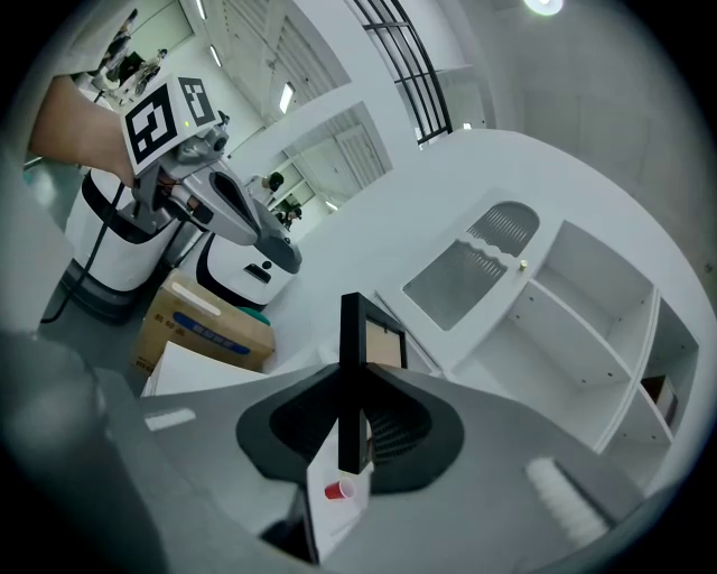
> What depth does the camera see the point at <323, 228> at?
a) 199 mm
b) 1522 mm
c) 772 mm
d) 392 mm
b) 1522 mm
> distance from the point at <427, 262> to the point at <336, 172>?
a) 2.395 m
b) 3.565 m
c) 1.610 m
b) 3.565 m
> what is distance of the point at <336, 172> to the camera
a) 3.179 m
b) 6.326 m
a) 3.179 m
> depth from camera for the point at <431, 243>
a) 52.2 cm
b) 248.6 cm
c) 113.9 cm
a) 52.2 cm
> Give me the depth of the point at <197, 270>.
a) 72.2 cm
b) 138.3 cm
a) 72.2 cm
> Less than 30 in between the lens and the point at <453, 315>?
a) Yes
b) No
a) Yes
